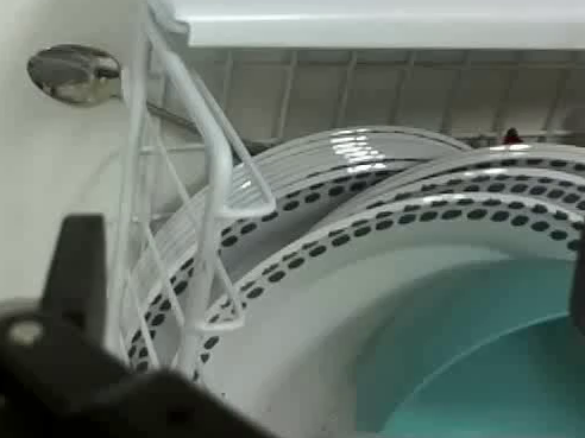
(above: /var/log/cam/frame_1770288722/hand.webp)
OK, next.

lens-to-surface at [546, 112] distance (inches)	21.0
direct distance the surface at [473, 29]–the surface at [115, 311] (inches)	10.0
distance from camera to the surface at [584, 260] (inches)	6.6
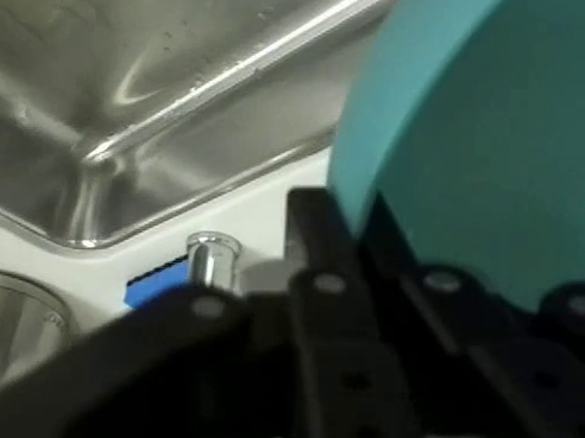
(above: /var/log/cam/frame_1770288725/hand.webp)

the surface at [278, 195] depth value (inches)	31.8
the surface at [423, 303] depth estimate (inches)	5.0
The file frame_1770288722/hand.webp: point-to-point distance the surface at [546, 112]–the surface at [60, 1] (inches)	11.6
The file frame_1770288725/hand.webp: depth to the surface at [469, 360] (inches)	4.3
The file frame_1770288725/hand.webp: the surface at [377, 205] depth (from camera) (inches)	6.2
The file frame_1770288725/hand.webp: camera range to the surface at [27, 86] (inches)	35.1
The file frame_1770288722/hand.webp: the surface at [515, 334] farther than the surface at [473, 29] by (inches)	6.7
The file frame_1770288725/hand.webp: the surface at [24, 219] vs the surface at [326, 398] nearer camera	surface at [326, 398]
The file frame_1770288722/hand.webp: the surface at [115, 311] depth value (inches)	18.7
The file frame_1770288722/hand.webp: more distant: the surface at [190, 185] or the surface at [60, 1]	surface at [190, 185]
